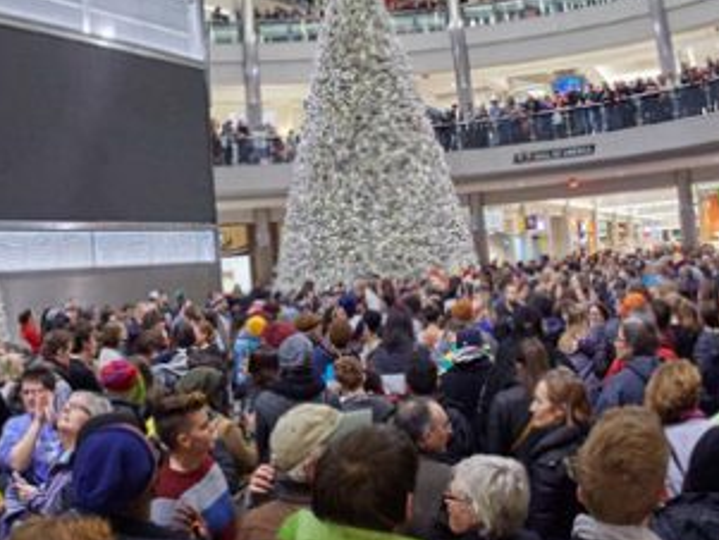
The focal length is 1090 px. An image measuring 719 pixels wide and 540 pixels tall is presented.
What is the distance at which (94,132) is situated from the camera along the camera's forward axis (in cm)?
1624

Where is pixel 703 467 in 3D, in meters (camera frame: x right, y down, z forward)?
(1.08, 0.63, 3.67)

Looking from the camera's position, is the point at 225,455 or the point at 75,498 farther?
the point at 225,455

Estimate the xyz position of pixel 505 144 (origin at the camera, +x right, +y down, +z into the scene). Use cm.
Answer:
(388, -341, 3082)

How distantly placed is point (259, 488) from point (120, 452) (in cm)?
86

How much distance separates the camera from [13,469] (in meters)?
4.87

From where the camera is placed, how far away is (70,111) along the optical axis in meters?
15.8

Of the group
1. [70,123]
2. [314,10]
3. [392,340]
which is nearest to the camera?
[392,340]

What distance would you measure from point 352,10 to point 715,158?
16.0m

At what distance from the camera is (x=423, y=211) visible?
18772 mm

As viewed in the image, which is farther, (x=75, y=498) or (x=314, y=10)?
(x=314, y=10)

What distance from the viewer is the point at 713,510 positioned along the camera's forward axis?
355 centimetres

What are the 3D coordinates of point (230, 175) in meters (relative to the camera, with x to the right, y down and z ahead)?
(-3.46, -2.53, 29.08)

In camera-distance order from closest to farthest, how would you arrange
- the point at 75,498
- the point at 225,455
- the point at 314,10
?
the point at 75,498, the point at 225,455, the point at 314,10

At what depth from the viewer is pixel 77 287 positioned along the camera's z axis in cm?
1596

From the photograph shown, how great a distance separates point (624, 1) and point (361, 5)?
57.9 feet

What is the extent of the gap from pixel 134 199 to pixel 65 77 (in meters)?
2.27

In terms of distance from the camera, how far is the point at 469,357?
279 inches

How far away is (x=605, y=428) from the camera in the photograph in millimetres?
2861

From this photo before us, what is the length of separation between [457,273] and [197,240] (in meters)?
4.42

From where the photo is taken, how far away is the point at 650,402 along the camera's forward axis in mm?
4760

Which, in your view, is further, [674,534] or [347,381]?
[347,381]

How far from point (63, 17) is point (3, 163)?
2.74 metres
